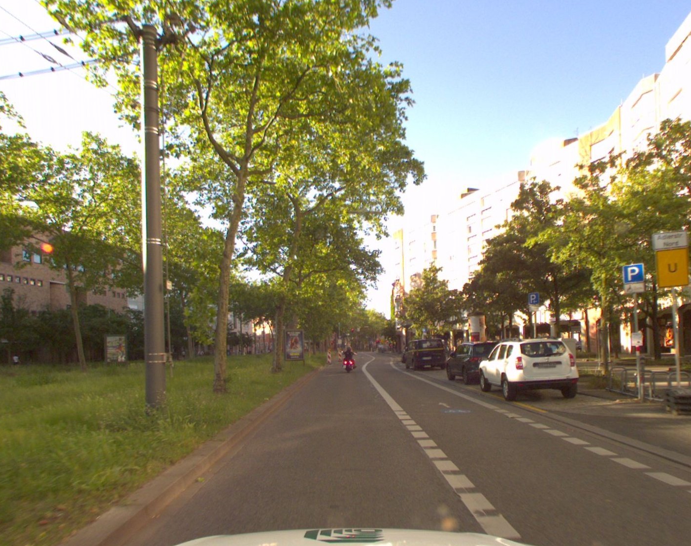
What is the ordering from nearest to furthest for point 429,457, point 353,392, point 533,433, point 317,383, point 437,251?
1. point 429,457
2. point 533,433
3. point 353,392
4. point 317,383
5. point 437,251

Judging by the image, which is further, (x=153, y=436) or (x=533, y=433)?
(x=533, y=433)

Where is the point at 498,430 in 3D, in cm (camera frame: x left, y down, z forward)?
(-265, 270, 802)

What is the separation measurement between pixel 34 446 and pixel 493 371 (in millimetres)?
11753

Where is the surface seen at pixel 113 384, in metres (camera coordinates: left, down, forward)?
(9.71, 4.58, 19.35)

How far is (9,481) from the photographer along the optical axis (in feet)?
14.0

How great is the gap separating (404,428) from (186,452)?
403cm

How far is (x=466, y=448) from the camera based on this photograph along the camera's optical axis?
6.67 meters

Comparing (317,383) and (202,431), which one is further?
(317,383)

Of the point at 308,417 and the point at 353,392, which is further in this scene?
the point at 353,392

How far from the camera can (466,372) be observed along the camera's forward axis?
1824cm

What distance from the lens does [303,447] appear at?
6.91 meters

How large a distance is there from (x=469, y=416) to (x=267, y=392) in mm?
5840

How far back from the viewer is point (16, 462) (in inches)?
196

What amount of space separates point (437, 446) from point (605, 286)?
994 centimetres

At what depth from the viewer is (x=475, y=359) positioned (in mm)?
17596

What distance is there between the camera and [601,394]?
12.2m

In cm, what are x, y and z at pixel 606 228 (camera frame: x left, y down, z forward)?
(-711, -113, 1349)

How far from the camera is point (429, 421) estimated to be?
9.11 meters

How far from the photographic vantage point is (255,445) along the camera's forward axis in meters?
7.10

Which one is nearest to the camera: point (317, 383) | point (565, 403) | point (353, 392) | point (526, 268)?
point (565, 403)

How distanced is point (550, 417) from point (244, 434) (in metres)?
6.13

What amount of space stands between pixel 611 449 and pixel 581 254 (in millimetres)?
10541
